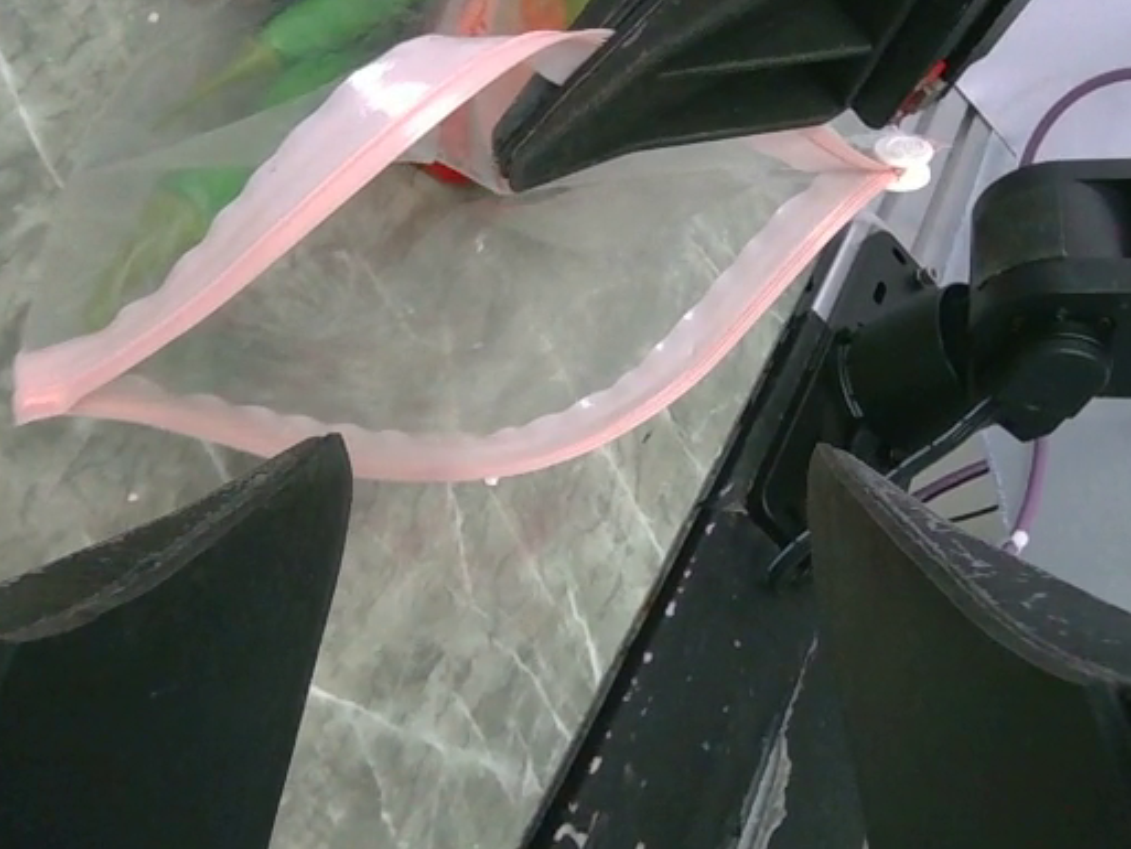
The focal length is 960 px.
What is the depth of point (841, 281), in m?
0.467
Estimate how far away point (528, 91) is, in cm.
18.6
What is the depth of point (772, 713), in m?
0.347
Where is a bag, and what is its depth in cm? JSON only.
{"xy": [369, 303], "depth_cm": 31.3}
